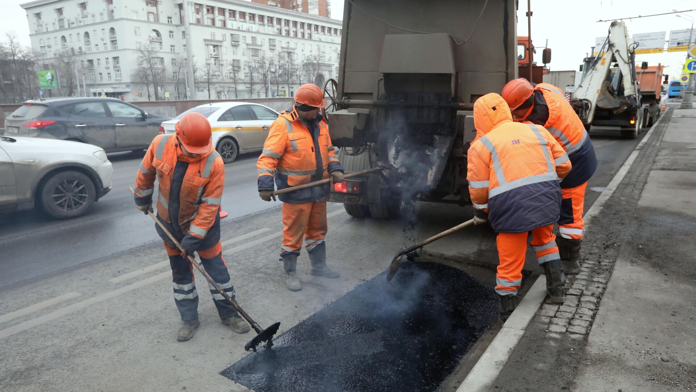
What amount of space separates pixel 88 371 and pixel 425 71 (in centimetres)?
393

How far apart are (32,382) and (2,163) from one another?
163 inches

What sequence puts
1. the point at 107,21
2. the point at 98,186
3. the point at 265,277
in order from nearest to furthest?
1. the point at 265,277
2. the point at 98,186
3. the point at 107,21

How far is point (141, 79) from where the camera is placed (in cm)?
6194

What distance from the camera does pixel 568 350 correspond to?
115 inches

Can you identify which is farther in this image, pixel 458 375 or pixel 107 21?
pixel 107 21

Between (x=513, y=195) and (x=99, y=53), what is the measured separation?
259 ft

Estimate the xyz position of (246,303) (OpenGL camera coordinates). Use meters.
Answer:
(-0.84, -0.89, -3.95)

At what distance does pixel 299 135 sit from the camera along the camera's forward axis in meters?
4.22

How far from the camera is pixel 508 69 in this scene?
5.00 m

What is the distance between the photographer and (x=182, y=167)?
129 inches

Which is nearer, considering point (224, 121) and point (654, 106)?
point (224, 121)

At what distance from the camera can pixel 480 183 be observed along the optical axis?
3445 mm

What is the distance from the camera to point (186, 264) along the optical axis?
3.53 m

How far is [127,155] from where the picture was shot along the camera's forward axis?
13.3m

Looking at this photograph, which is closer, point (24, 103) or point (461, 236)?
point (461, 236)

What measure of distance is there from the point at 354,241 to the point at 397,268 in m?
1.34

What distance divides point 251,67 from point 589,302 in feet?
229

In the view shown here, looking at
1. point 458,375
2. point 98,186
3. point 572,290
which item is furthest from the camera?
point 98,186

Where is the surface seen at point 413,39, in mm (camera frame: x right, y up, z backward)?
(688, 1632, -5000)

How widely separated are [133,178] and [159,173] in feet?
22.6

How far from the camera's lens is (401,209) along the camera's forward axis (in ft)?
20.3

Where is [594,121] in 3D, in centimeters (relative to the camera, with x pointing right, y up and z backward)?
(800, 242, -1553)
